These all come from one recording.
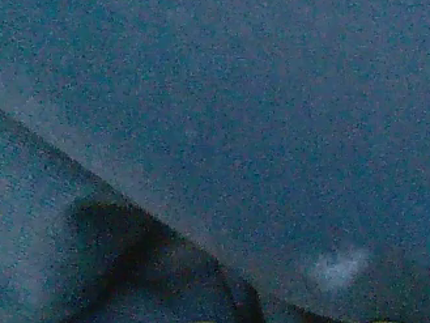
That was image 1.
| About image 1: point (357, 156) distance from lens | 90 mm |
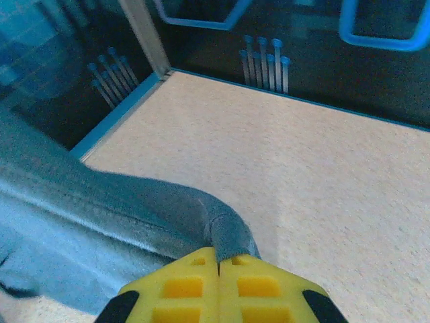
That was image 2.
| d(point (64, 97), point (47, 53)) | 107 mm |
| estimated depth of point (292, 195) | 484 mm |
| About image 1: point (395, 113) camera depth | 89 mm |
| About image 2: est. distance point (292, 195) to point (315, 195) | 40 mm |
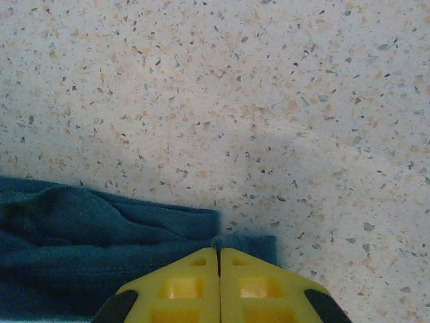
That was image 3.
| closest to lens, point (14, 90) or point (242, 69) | Point (242, 69) |
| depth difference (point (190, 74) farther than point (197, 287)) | 50 mm |
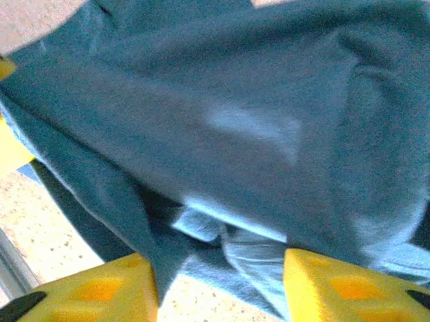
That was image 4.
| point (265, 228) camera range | 99 mm |
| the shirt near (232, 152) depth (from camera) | 110 mm |
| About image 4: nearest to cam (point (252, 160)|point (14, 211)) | Point (252, 160) |
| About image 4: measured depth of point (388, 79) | 163 mm |
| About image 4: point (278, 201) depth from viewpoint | 106 mm |
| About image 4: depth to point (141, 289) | 73 mm |
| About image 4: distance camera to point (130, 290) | 66 mm |
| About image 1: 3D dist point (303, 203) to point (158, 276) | 32 mm |
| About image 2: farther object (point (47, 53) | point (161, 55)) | Point (161, 55) |
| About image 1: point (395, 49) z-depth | 89 mm |
